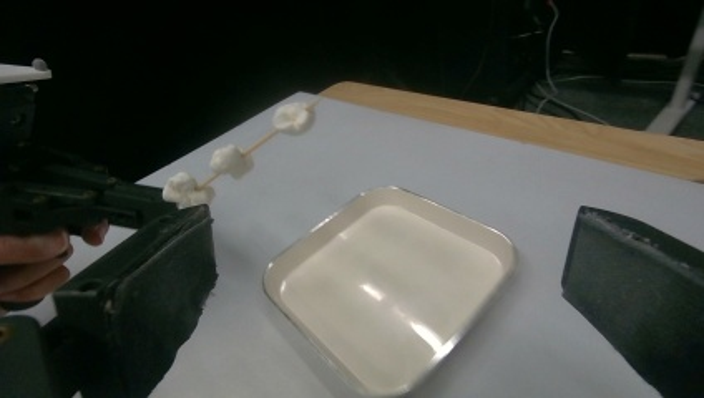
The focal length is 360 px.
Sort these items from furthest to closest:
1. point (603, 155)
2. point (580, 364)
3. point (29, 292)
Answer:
point (603, 155), point (29, 292), point (580, 364)

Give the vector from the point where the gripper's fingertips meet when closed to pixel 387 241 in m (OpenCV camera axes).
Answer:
(0.022, 0.027, 0.193)

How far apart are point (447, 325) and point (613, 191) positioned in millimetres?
186

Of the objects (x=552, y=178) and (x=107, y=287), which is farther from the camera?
(x=552, y=178)

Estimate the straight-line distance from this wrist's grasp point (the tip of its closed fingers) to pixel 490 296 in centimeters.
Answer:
15.0

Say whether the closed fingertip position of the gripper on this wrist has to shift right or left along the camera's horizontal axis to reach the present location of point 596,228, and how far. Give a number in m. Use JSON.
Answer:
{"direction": "right", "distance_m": 0.046}

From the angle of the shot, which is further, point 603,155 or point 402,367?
point 603,155

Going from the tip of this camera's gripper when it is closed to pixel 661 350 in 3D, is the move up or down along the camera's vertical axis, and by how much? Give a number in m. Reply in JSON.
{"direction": "down", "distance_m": 0.020}

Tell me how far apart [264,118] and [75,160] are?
13.84 inches

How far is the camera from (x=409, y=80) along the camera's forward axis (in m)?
1.525

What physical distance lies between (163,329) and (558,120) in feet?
1.540

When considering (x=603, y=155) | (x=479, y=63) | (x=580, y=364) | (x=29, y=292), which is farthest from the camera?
(x=479, y=63)

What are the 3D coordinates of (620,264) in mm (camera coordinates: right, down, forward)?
(57, 14, 75)

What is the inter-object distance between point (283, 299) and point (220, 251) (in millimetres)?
103

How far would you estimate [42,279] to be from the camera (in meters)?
0.240

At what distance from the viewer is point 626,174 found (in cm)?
30.5

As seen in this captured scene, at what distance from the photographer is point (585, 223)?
0.273 ft

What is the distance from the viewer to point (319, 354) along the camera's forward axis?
22.8cm

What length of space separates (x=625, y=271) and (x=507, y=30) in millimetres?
1564

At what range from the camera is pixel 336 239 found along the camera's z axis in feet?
1.047

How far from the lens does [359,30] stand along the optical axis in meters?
1.415

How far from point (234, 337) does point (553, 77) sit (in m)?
1.894

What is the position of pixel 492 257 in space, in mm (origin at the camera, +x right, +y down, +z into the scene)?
(105, 43, 267)

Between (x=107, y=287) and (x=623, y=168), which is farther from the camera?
(x=623, y=168)

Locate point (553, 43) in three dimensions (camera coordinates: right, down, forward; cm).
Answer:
(92.3, -71.1, 162.5)

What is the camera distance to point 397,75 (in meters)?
1.521

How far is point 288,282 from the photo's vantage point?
0.291m
